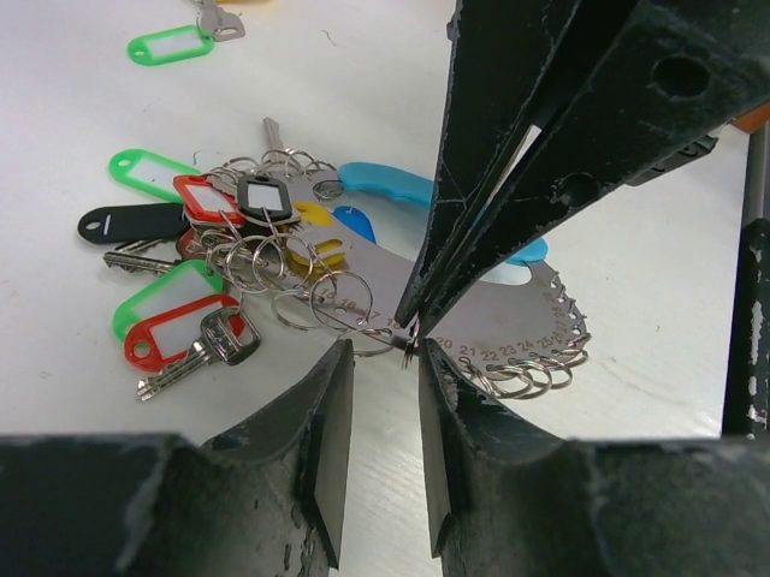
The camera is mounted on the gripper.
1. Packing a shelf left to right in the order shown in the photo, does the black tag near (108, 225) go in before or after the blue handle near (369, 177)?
before
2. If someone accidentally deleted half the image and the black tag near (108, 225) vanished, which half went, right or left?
left
